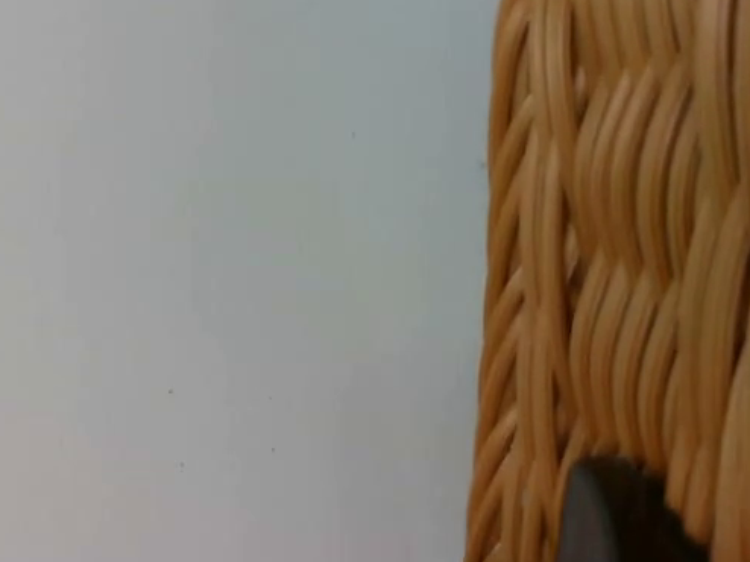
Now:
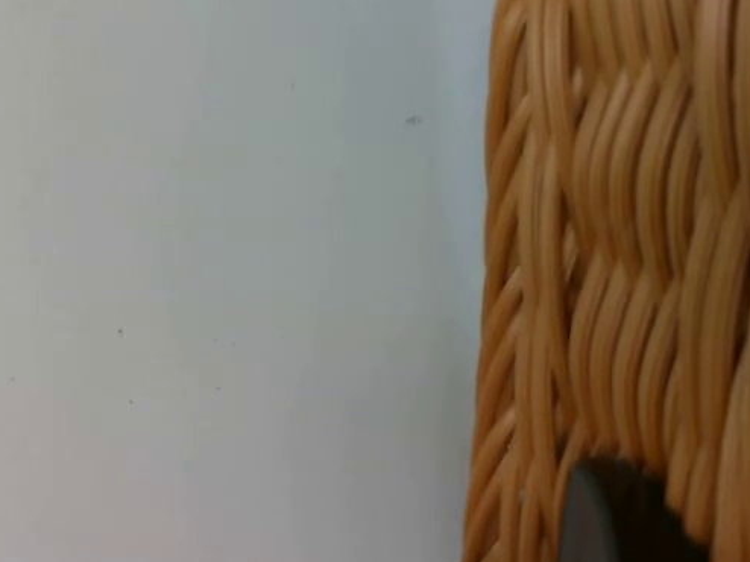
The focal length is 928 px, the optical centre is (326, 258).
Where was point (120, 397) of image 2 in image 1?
[173, 462]
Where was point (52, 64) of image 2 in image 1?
[109, 118]
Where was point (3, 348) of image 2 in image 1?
[54, 412]
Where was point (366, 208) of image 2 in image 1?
[436, 263]
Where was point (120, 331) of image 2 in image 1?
[175, 394]
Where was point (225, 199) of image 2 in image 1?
[286, 255]
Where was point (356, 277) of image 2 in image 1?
[423, 335]
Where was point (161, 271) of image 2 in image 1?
[218, 330]
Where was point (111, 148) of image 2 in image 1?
[168, 203]
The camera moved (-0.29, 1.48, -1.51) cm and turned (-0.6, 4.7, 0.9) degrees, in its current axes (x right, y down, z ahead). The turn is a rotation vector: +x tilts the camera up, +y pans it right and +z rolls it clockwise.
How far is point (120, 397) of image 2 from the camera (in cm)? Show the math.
Match in image 1: (173, 462)
Lens distortion: small
Without the rotation = (173, 462) rotated by (0.6, -4.7, -0.9) degrees = (97, 458)
Parallax in y = 458 - 397 = 61 px
Pixels from centre = 458 - 258 = 200 px
Depth = (focal length × move down - pixels from centre × move ahead) / parallax = (928 × 1.48 - 200 × (-1.51)) / 61 = (1373.44 - (-302)) / 61 = 1675.44 / 61 = 27.5 cm
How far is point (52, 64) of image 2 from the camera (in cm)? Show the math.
Match in image 1: (109, 118)
Lens distortion: small
Without the rotation = (109, 118) rotated by (0.6, -4.7, -0.9) degrees = (24, 109)
Parallax in y = 109 - 64 = 45 px
Pixels from centre = 109 - 258 = -149 px
Depth = (focal length × move down - pixels from centre × move ahead) / parallax = (928 × 1.48 - (-149) × (-1.51)) / 45 = (1373.44 - 224.99) / 45 = 1148.45 / 45 = 25.5 cm
